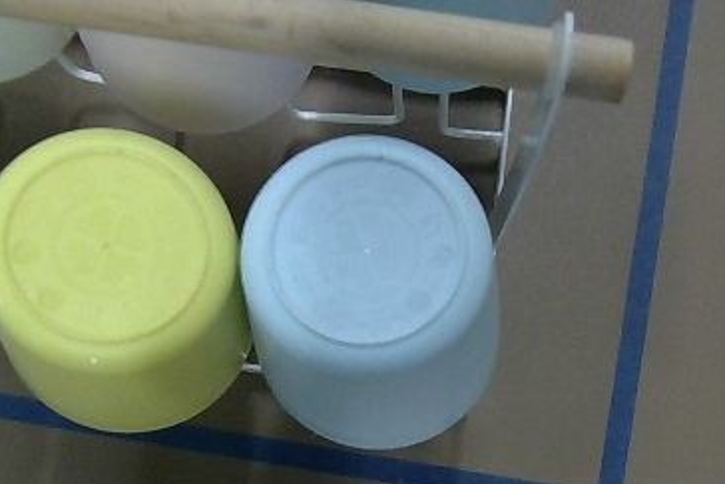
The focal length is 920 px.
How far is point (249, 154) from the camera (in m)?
0.365
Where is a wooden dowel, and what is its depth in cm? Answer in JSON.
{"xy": [329, 32], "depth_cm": 19.6}
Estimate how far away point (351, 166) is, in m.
0.211
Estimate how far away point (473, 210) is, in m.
0.211
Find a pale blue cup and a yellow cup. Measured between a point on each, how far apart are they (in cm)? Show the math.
Pale blue cup: pixel (365, 253), depth ≈ 20.9 cm
Yellow cup: pixel (104, 242), depth ≈ 20.9 cm
Offset across the image ≈ 5.9 cm
Depth offset = 20.9 - 20.9 = 0.0 cm
Total distance = √(offset across the image² + depth offset²) = √(5.9² + 0.0²) = 5.9 cm
